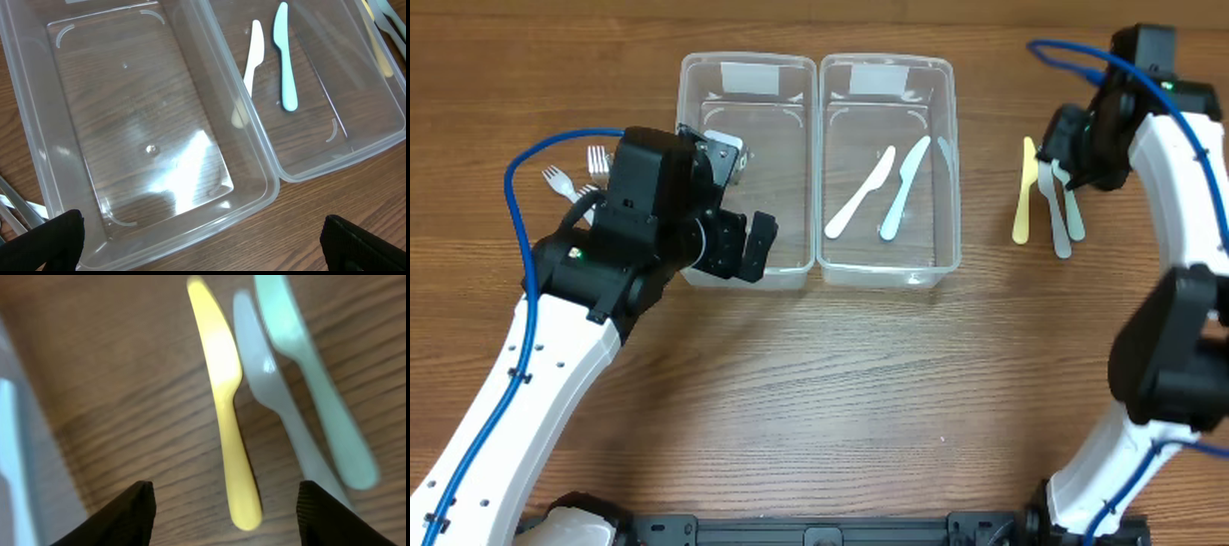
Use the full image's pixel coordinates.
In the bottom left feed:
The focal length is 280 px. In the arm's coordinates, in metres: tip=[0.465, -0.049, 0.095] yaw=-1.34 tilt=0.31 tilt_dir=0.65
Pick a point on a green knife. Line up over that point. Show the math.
Green knife: at (310, 384)
Where the gripper would land: (241, 420)
Error right in the image ≈ 0.044 m
Error up in the image ≈ 0.026 m
Image right, in the arm's axes = (cos(yaw), sin(yaw)) = (cos(-1.34), sin(-1.34)) = (0.229, -0.973)
Image up, in the arm's axes = (-sin(yaw), cos(yaw)) = (0.973, 0.229)
Move = error right × image right + error up × image up = 0.044 × (0.229, -0.973) + 0.026 × (0.973, 0.229) = (0.035, -0.037) m
Target = tip + move = (0.465, -0.049) + (0.035, -0.037) = (0.500, -0.086) m
Distance to move = √(0.035² + (-0.037)²) = 0.051 m
Lined up already (within 0.02 m)? 0.051 ≥ 0.02, so no
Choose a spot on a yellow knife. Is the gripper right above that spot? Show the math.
Yellow knife: at (222, 391)
Where the gripper would land: (241, 420)
Error right in the image ≈ -0.013 m
Error up in the image ≈ 0.019 m
Image right, in the arm's axes = (cos(yaw), sin(yaw)) = (cos(-1.34), sin(-1.34)) = (0.229, -0.973)
Image up, in the arm's axes = (-sin(yaw), cos(yaw)) = (0.973, 0.229)
Move = error right × image right + error up × image up = -0.013 × (0.229, -0.973) + 0.019 × (0.973, 0.229) = (0.016, 0.017) m
Target = tip + move = (0.465, -0.049) + (0.016, 0.017) = (0.481, -0.032) m
Distance to move = √(0.016² + 0.017²) = 0.023 m
Lined up (within 0.02 m)? 0.023 ≥ 0.02, so no
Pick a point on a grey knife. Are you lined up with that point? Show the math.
Grey knife: at (279, 409)
Where the gripper would land: (241, 420)
Error right in the image ≈ 0.026 m
Error up in the image ≈ 0.008 m
Image right, in the arm's axes = (cos(yaw), sin(yaw)) = (cos(-1.34), sin(-1.34)) = (0.229, -0.973)
Image up, in the arm's axes = (-sin(yaw), cos(yaw)) = (0.973, 0.229)
Move = error right × image right + error up × image up = 0.026 × (0.229, -0.973) + 0.008 × (0.973, 0.229) = (0.014, -0.023) m
Target = tip + move = (0.465, -0.049) + (0.014, -0.023) = (0.479, -0.072) m
Distance to move = √(0.014² + (-0.023)²) = 0.027 m
Lined up (within 0.02 m)? 0.027 ≥ 0.02, so no
